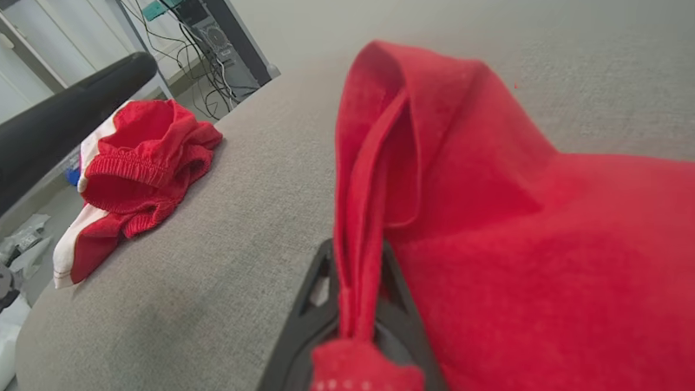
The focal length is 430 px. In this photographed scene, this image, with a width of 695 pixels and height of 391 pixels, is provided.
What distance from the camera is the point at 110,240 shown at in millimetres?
334

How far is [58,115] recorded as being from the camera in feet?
0.454

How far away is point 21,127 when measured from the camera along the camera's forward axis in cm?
13.2

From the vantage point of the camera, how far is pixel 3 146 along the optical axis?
5.00 inches

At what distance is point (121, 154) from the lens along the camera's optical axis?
0.317m

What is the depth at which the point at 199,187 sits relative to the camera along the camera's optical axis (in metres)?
0.360

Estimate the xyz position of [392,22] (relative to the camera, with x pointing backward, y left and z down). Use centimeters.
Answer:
(-82.0, -8.4, -32.4)

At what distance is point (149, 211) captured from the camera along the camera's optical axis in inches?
13.35

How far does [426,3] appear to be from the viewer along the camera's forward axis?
0.747m
